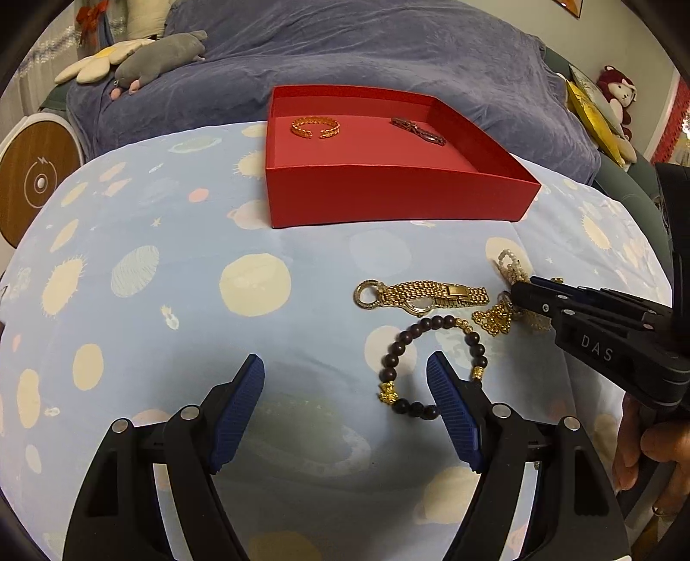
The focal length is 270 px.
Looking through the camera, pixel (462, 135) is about 283 mm away.
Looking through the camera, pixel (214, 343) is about 132 mm away.
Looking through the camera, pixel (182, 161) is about 235 mm away.
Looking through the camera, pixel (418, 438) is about 115 mm away.
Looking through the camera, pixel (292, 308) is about 150 mm away.
